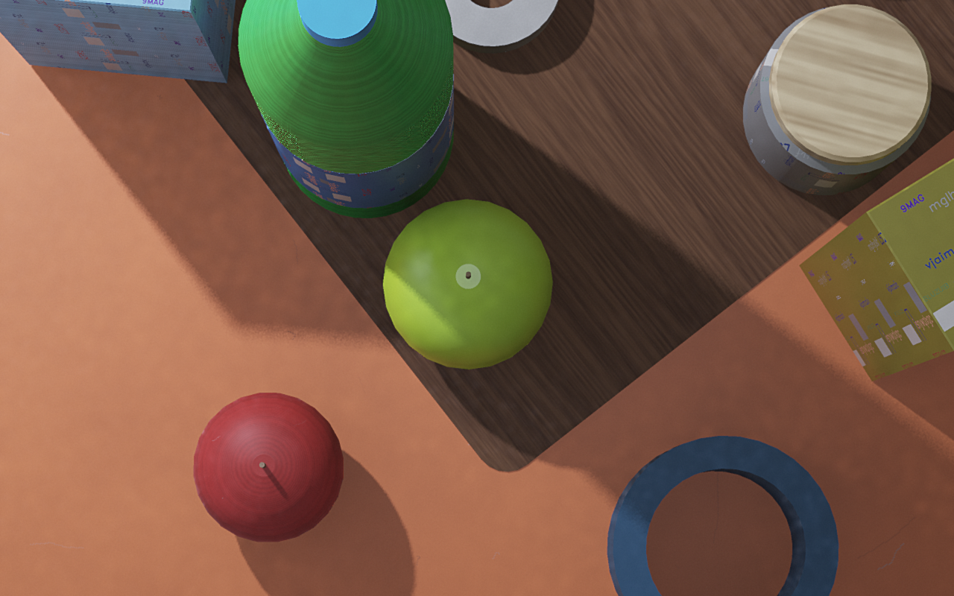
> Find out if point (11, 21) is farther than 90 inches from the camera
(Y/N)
N
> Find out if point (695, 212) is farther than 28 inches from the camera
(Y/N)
Y
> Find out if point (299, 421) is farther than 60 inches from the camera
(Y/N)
N
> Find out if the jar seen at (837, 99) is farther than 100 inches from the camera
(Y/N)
N
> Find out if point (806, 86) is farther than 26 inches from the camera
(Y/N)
Y
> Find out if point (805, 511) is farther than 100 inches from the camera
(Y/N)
N
